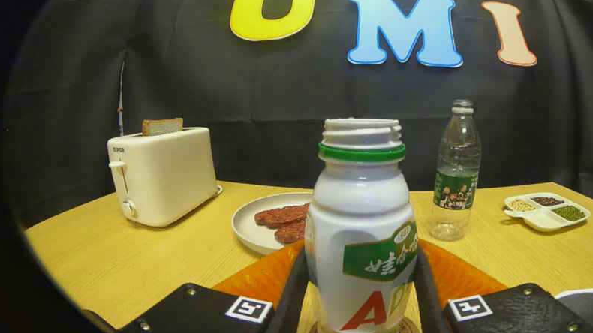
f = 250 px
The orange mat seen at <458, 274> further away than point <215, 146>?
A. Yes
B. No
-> B
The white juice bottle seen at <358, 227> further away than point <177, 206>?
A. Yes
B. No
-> B
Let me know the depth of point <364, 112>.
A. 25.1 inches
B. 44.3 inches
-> A
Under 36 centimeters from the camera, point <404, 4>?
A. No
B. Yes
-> A
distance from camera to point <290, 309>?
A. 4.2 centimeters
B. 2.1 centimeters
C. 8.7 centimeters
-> C
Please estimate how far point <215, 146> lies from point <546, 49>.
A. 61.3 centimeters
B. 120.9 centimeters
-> B
